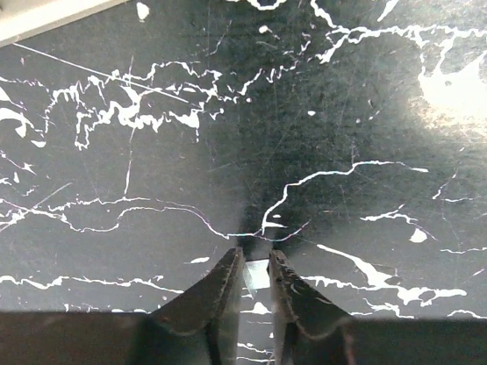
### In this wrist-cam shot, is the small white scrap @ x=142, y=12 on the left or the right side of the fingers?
Left.

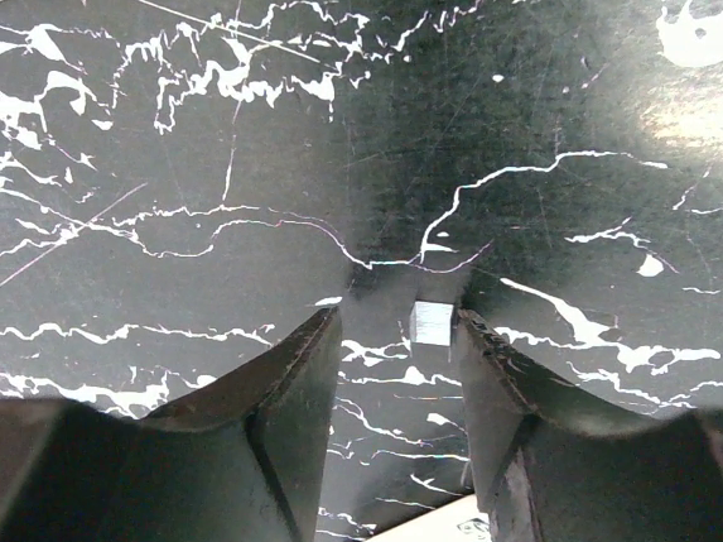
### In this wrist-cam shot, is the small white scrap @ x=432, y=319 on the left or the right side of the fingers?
Right.

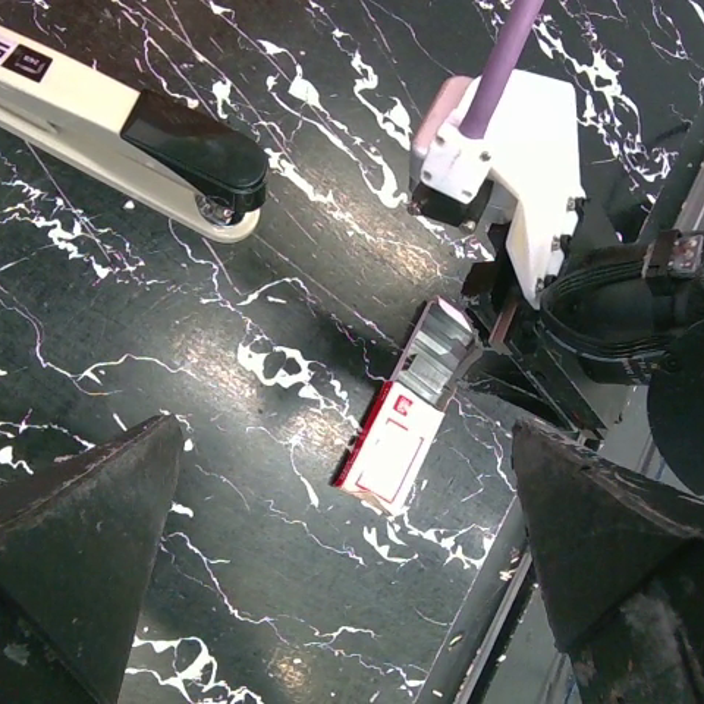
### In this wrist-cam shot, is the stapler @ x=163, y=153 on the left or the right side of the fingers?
Left.

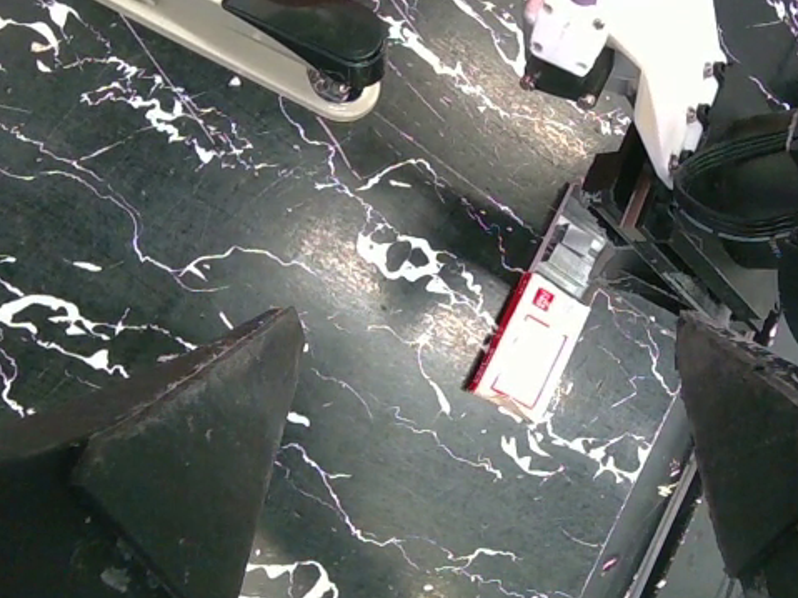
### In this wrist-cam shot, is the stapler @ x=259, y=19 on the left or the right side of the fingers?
Left.

